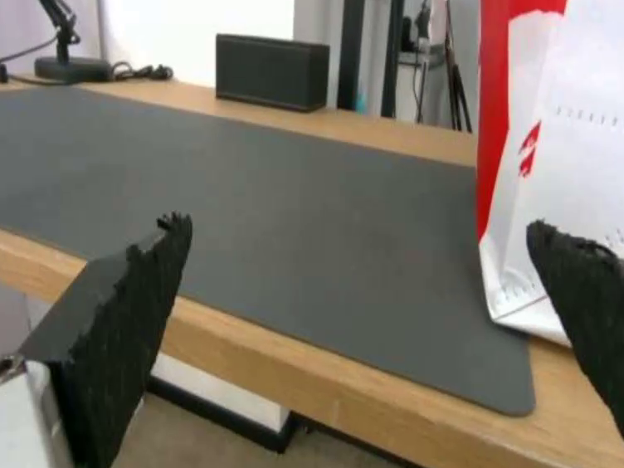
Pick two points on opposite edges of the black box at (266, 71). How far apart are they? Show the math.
Real size: about 22.4 cm
Opposite edges: (216, 66), (327, 79)
Size in pixels = sqrt((327 - 216)^2 + (79 - 66)^2) = 112 px
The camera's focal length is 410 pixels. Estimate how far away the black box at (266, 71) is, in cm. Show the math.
Distance = focal length * real size / size in pixels = 410 * 22.4 / 112 = 82.0 cm
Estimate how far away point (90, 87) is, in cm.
80.0
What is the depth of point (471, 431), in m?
0.207
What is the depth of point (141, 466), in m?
1.172
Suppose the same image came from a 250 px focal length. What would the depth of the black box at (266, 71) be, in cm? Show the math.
Distance = focal length * real size / size in pixels = 250 * 22.4 / 112 = 50.0 cm
